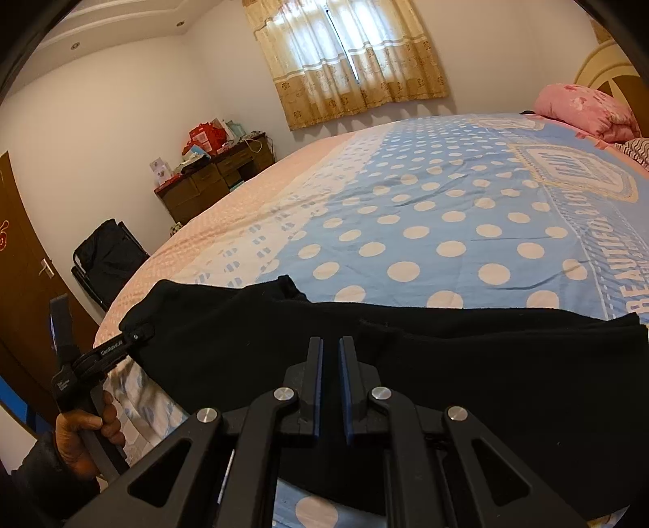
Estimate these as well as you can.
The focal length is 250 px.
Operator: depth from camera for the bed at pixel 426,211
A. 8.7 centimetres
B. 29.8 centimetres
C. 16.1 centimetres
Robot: B.
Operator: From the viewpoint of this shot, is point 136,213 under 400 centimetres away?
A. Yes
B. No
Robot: A.
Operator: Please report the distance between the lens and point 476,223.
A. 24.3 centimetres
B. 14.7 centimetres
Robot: A.
